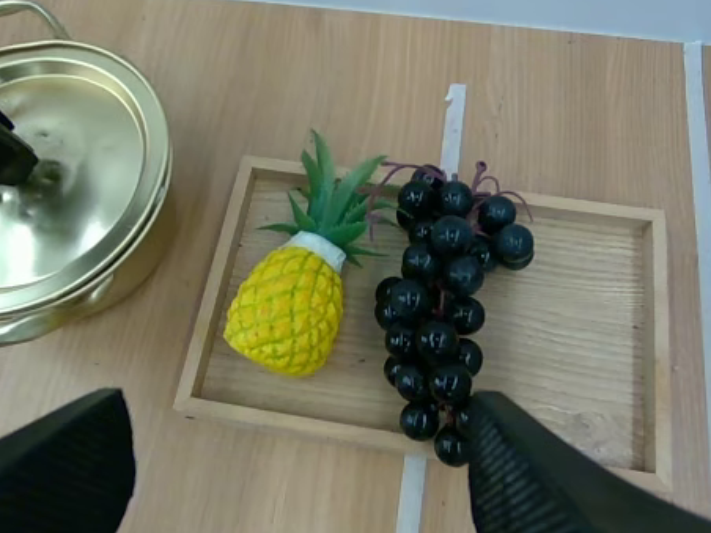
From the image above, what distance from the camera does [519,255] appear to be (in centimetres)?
32.5

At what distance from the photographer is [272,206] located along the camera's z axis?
388 millimetres

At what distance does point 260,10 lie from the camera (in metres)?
0.458

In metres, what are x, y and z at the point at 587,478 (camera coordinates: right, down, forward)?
(0.030, 0.028, 0.080)

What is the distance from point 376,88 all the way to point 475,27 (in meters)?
0.090

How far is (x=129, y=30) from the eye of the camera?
45.7 cm

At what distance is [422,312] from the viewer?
309mm

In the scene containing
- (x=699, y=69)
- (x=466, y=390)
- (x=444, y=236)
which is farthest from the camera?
(x=699, y=69)

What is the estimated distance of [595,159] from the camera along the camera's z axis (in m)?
0.398

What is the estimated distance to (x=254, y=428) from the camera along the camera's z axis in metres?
0.344

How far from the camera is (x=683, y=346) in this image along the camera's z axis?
35.1 cm

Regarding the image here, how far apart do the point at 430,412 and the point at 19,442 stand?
0.783ft

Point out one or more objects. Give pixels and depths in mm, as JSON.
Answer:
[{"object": "grapes", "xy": [441, 304], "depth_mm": 321}]

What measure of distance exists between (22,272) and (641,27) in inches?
16.65

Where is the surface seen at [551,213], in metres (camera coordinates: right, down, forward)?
(0.118, -0.032, 0.366)

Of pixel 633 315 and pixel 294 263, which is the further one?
pixel 633 315

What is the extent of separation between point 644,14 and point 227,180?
307 millimetres
